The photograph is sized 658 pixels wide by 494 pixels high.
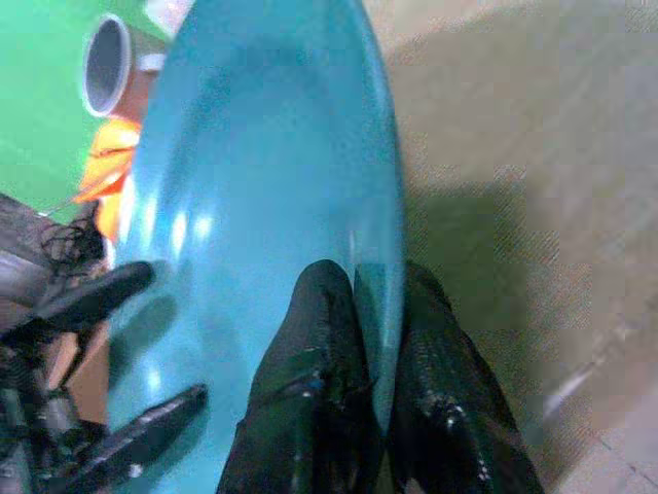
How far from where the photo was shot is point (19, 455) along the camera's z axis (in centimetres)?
17.0

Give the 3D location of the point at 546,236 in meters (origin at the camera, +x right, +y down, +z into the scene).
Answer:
(0.065, -0.002, 0.123)

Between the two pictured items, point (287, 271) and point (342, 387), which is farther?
point (287, 271)

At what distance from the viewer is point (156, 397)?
0.206 m

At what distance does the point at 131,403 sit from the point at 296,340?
0.613ft

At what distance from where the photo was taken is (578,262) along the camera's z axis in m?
0.113

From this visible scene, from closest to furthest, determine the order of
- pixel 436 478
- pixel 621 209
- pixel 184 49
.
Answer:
pixel 436 478 → pixel 621 209 → pixel 184 49

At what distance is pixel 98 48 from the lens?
36.0 centimetres

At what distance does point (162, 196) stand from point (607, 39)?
215 mm

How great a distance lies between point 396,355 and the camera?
0.065 meters

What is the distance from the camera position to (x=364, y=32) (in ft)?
0.244

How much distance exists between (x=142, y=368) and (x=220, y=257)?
7.9cm

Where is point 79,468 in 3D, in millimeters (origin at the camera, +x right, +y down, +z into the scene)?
(-99, 89, 165)

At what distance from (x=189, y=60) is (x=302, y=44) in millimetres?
91

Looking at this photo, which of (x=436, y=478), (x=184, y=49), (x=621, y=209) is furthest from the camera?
(x=184, y=49)

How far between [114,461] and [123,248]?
0.374ft

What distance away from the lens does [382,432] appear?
6.3cm

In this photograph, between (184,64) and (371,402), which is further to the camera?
(184,64)

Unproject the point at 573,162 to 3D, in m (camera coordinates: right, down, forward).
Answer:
(0.077, -0.025, 0.131)

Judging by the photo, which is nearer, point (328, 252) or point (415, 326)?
point (415, 326)

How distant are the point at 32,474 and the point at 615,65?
264 millimetres

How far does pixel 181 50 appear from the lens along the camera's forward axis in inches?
7.57

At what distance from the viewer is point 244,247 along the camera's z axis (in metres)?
0.174
